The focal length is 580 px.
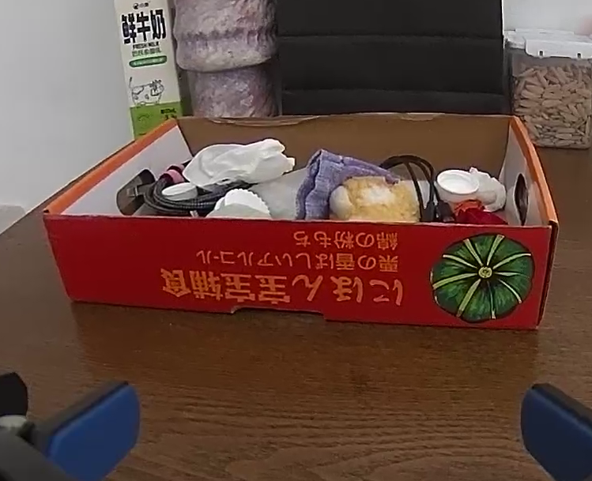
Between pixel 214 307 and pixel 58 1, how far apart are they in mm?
698

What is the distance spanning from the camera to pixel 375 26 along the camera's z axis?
617 millimetres

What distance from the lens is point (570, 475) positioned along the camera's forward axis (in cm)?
9.8

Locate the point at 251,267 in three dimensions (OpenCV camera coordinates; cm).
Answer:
(-2.7, 1.6, 35.2)

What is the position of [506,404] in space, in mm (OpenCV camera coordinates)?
(107, 84, 280)

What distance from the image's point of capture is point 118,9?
2.279ft

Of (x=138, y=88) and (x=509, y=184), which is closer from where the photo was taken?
(x=509, y=184)

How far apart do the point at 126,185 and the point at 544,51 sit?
442 millimetres

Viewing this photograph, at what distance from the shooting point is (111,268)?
38.2 centimetres

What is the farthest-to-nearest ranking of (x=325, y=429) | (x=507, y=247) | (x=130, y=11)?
1. (x=130, y=11)
2. (x=507, y=247)
3. (x=325, y=429)

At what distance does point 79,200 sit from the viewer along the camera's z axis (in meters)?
0.413

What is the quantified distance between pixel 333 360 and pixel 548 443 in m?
0.222

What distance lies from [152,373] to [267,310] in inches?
3.46

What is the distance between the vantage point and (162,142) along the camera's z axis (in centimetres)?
53.7

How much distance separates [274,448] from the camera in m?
0.271

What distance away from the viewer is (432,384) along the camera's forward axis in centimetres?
30.1

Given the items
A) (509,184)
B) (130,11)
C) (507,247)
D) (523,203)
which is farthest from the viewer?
(130,11)

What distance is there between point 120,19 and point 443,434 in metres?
0.649

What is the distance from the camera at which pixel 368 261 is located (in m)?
0.331

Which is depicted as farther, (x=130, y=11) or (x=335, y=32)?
(x=130, y=11)

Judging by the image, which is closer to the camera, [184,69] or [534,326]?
[534,326]

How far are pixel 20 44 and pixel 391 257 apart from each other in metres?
0.832

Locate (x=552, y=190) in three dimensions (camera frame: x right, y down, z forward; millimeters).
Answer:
(241, -48, 518)
